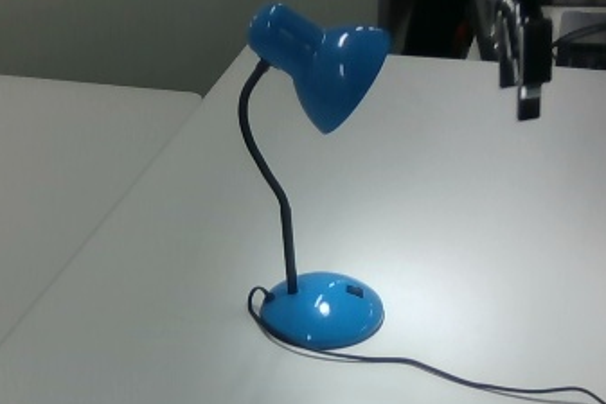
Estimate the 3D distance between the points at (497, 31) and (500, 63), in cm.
4.8
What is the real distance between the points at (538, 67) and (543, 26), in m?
0.05
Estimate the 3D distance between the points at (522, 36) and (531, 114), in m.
0.09
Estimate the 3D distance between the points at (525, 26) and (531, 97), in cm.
7.7
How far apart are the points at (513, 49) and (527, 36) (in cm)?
4.1
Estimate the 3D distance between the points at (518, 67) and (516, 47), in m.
0.03
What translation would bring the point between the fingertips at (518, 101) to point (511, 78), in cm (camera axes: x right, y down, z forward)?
0.1, -3.1, 2.9
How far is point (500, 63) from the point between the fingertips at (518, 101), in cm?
4.9
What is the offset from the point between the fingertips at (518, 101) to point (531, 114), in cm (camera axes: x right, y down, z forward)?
-0.3, 2.3, -5.0
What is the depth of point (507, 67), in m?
1.13
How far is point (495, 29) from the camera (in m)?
1.09
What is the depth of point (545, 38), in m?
1.00
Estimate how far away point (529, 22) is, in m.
1.00
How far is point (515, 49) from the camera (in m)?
1.04
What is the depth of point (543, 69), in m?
1.02
